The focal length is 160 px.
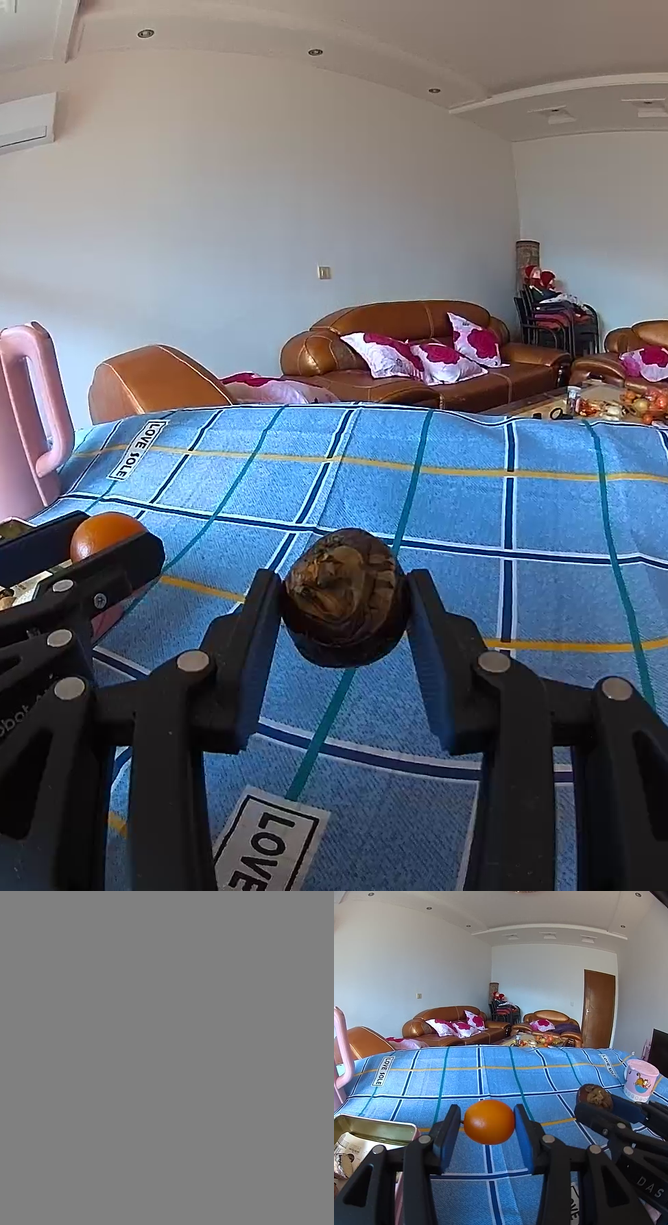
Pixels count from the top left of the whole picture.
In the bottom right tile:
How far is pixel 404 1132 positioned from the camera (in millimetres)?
160

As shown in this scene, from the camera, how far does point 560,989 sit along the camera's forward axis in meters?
3.689

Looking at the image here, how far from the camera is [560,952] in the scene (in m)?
3.386

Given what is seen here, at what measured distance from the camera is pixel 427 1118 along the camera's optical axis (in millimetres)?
224

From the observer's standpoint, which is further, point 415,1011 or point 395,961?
point 415,1011

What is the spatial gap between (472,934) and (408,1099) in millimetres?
4295

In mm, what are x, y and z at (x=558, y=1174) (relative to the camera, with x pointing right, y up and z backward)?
(26, -48, -52)

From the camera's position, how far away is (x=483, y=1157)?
171 millimetres

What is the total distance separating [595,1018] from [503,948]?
3.179m

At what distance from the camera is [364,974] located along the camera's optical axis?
4.363 ft

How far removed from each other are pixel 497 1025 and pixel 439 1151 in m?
3.471

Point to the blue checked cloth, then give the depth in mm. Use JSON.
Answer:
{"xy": [491, 1072], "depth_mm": 341}

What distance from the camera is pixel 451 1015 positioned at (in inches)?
108.83

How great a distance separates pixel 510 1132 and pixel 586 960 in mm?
4630

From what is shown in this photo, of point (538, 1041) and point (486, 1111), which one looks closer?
point (486, 1111)

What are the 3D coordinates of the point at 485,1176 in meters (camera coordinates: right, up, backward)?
(-0.014, -0.132, -0.143)

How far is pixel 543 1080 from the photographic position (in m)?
0.348

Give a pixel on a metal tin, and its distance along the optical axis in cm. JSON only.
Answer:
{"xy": [368, 1129], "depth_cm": 15.1}

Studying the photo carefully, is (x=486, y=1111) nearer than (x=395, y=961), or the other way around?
(x=486, y=1111)
